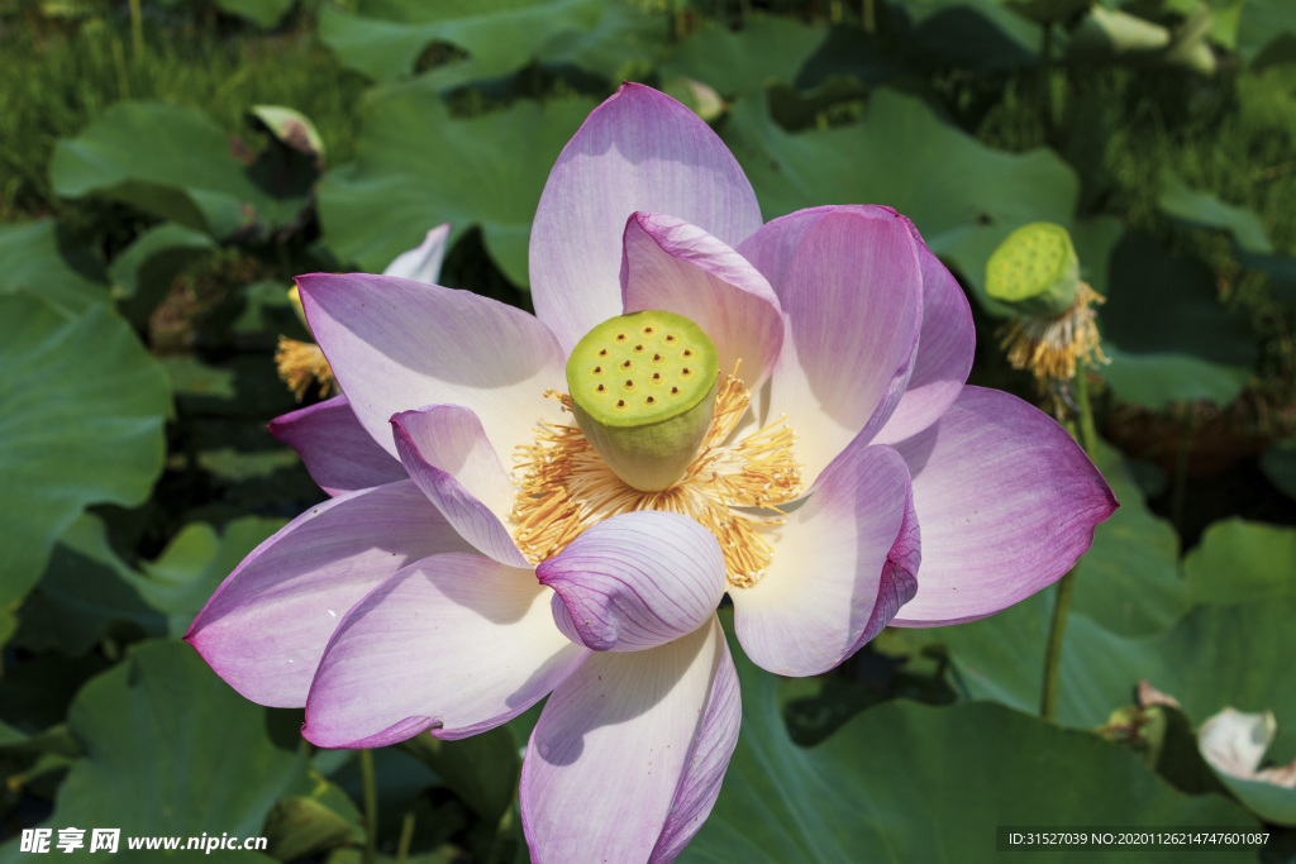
Tell me: the lotus stem at pixel (1068, 578) or the lotus seed pod at pixel (644, 394), which is nearer the camera? the lotus seed pod
I'd like the distance from the camera to the green lotus leaf at pixel (905, 176). I need it in millimeters. A rough figure will do. 673 millimetres
Would you say the surface at (861, 146) is behind the surface at (594, 501), depth-wise, from the camera's view? Yes or no? yes
What's nearer the camera in this picture, the purple-tipped petal at pixel (437, 655) or the surface at (1052, 258)? the purple-tipped petal at pixel (437, 655)
Depth estimate for the surface at (638, 492), please. I need it in millimeters. A rough figure will do. 323 millimetres
What is the Euclidean distance between the lotus seed pod at pixel (644, 394) and the green lotus leaf at pixel (905, 176)? I need it in millimeters. A rough figure will do. 418 millimetres
